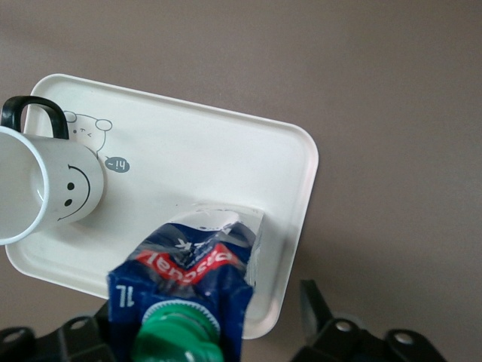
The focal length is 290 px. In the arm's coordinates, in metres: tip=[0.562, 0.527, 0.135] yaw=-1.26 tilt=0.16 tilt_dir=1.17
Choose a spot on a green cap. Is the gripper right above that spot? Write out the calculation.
Green cap: at (179, 331)
Going straight down, the gripper lands at: (223, 288)
Offset right in the image ≈ -0.004 m
Offset up in the image ≈ 0.010 m, after correcting for the viewing angle (in raw pixels, the point is below the landing spot)
Image right, in the arm's axes = (cos(yaw), sin(yaw)) = (cos(-1.26), sin(-1.26)) = (0.306, -0.952)
Image up, in the arm's axes = (-sin(yaw), cos(yaw)) = (0.952, 0.306)
Move = offset right × image right + offset up × image up = -0.004 × (0.306, -0.952) + 0.010 × (0.952, 0.306) = (0.008, 0.007) m
Goal = tip + move = (0.562, 0.527) + (0.008, 0.007) = (0.570, 0.534) m
Distance to move = √(0.008² + 0.007²) = 0.011 m
Lined up (within 0.02 m)? 0.011 < 0.02, so yes
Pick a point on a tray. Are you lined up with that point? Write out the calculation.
Tray: at (171, 154)
Going straight down, the gripper lands at: (223, 288)
Offset right in the image ≈ -0.078 m
Offset up in the image ≈ 0.087 m
Image right, in the arm's axes = (cos(yaw), sin(yaw)) = (cos(-1.26), sin(-1.26)) = (0.306, -0.952)
Image up, in the arm's axes = (-sin(yaw), cos(yaw)) = (0.952, 0.306)
Move = offset right × image right + offset up × image up = -0.078 × (0.306, -0.952) + 0.087 × (0.952, 0.306) = (0.059, 0.101) m
Goal = tip + move = (0.562, 0.527) + (0.059, 0.101) = (0.621, 0.628) m
Distance to move = √(0.059² + 0.101²) = 0.117 m
Lined up (within 0.02 m)? 0.117 ≥ 0.02, so no
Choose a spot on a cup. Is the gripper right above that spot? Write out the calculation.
Cup: at (50, 176)
Going straight down, the gripper lands at: (223, 288)
Offset right in the image ≈ -0.147 m
Offset up in the image ≈ 0.064 m
Image right, in the arm's axes = (cos(yaw), sin(yaw)) = (cos(-1.26), sin(-1.26)) = (0.306, -0.952)
Image up, in the arm's axes = (-sin(yaw), cos(yaw)) = (0.952, 0.306)
Move = offset right × image right + offset up × image up = -0.147 × (0.306, -0.952) + 0.064 × (0.952, 0.306) = (0.016, 0.160) m
Goal = tip + move = (0.562, 0.527) + (0.016, 0.160) = (0.578, 0.687) m
Distance to move = √(0.016² + 0.160²) = 0.161 m
Lined up (within 0.02 m)? 0.161 ≥ 0.02, so no
